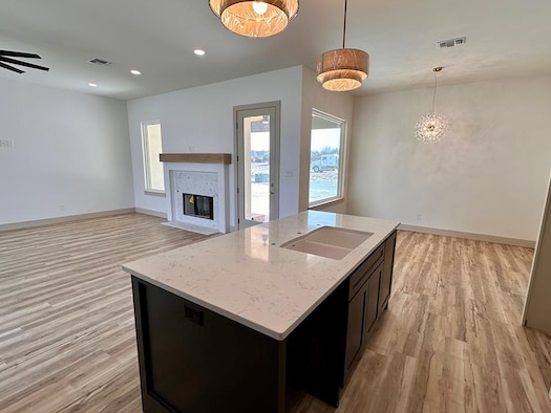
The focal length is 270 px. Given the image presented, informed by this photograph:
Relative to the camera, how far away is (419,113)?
5.05 metres

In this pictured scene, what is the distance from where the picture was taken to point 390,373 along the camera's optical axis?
1.81 metres

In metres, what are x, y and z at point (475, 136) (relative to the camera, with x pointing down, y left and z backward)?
(-1.20, -3.47, -4.59)

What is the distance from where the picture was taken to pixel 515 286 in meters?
3.04

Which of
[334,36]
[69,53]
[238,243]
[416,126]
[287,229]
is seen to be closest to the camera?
[238,243]

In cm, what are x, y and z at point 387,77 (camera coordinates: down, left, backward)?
(-209, -183, -437)

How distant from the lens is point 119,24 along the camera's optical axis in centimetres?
295

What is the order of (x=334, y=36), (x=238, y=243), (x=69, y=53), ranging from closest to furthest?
(x=238, y=243)
(x=334, y=36)
(x=69, y=53)

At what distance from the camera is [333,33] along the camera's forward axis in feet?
9.65

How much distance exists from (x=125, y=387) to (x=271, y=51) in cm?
367

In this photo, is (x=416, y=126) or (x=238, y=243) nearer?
(x=238, y=243)

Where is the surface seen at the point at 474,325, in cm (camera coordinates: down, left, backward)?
(106, -178, -234)

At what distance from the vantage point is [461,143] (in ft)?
15.5

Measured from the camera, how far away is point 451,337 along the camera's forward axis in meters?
2.19

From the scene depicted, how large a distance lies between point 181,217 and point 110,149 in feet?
8.31

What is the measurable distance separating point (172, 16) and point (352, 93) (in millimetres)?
3754

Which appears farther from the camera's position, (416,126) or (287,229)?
(416,126)

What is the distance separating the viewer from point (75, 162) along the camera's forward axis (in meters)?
6.11

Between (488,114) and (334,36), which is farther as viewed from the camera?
(488,114)

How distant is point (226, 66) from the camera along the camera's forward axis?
13.4 ft

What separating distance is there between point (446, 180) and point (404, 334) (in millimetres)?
3765

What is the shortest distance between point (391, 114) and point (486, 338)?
432cm

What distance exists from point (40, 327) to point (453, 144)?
20.1ft
